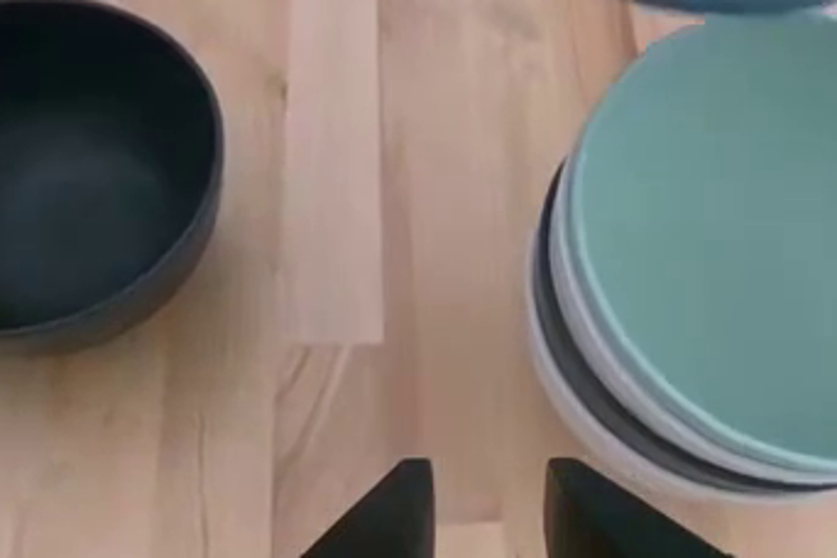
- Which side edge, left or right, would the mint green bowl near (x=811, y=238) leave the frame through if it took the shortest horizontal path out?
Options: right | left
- right
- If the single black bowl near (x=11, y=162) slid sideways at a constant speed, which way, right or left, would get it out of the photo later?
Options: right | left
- right
